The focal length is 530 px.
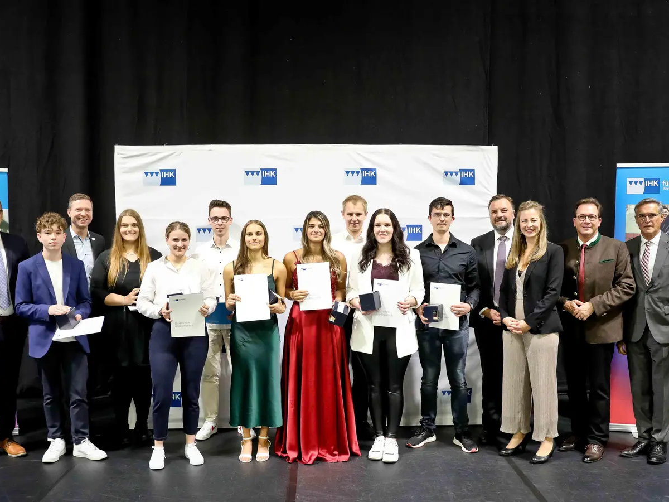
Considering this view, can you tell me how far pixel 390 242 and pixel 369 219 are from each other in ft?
3.23

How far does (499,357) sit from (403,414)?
3.37 feet

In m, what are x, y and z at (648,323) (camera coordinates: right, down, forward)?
(2.16, 0.50, 3.71)

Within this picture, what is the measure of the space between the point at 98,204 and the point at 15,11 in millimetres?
2027

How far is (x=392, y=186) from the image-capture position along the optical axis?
458 centimetres

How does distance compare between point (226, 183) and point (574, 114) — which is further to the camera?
point (574, 114)

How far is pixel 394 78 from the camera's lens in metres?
5.37

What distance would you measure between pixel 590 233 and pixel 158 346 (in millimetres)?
3067

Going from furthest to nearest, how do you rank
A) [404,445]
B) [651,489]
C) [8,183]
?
[8,183] > [404,445] > [651,489]

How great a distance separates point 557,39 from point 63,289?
5.13 m

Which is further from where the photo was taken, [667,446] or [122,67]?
[122,67]

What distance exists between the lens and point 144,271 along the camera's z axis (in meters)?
3.69

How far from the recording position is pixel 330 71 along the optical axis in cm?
538

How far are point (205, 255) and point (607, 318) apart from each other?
2.97 meters

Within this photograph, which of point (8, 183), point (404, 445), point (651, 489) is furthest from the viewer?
point (8, 183)

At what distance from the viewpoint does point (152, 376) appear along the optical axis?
3.46m

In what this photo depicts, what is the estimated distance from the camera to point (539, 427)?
365 centimetres

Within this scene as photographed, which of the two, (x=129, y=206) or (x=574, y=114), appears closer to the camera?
(x=129, y=206)

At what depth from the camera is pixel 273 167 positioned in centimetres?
450

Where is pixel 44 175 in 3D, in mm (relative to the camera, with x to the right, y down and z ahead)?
(-2893, -753, 5152)

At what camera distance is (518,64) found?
5.44 metres

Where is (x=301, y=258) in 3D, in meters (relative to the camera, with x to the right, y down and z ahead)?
(-0.23, 0.05, 3.56)

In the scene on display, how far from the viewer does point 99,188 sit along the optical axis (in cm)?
527
